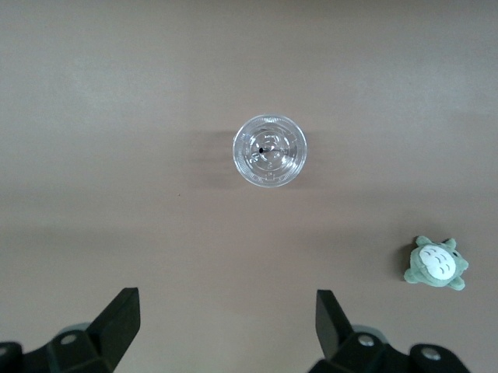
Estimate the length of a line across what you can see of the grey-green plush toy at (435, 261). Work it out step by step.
Real size ≈ 10.6 cm
Endpoints: (410, 257), (467, 266)
Apparent size = √((467 − 410)² + (266 − 257)²) = 58 px
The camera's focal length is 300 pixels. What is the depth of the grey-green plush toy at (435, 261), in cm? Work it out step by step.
Distance from the camera = focal length × real size / apparent size = 300 × 10.6 / 58 = 54.8 cm
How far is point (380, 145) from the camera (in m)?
0.546
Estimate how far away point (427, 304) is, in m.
0.612
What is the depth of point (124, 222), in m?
0.569
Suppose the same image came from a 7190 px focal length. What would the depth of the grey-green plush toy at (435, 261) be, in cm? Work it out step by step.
Distance from the camera = focal length × real size / apparent size = 7190 × 10.6 / 58 = 1314.0 cm
